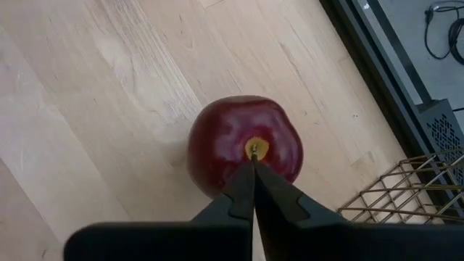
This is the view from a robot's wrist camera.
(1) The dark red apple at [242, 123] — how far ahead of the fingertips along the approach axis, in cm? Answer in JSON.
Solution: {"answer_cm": 1.9}
